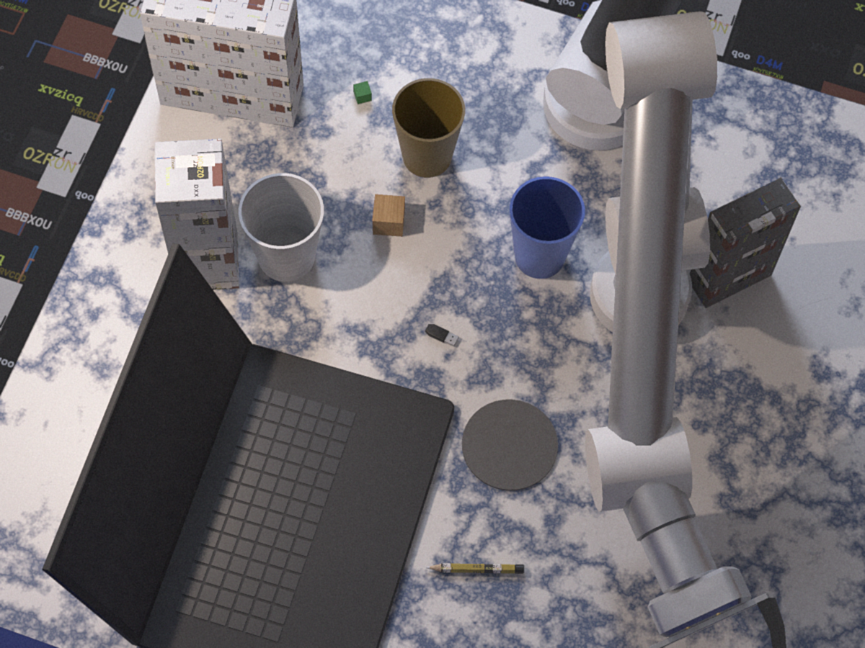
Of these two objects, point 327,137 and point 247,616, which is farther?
point 327,137

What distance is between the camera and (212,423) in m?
2.023

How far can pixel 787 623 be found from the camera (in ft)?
6.493

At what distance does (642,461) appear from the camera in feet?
6.156

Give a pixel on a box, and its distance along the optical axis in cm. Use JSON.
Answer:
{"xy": [198, 207], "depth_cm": 193.8}

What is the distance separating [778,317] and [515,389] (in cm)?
30.9

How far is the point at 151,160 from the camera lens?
218.7cm

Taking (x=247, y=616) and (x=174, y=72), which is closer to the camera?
(x=247, y=616)

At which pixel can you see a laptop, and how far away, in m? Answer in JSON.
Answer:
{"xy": [244, 488], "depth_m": 2.014}

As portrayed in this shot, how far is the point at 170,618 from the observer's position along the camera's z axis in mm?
1957

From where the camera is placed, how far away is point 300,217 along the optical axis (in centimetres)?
211.7

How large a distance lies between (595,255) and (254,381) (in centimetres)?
41.1

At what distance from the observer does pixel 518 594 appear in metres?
1.986

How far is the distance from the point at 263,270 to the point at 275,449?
0.216 metres

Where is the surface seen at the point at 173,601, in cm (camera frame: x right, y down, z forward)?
(-26.8, 28.7, 196.4)

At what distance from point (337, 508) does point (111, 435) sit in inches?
11.35

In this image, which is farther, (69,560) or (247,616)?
(247,616)

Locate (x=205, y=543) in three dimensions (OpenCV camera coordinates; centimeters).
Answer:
(-23.8, 23.0, 198.9)

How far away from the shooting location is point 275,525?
6.556ft
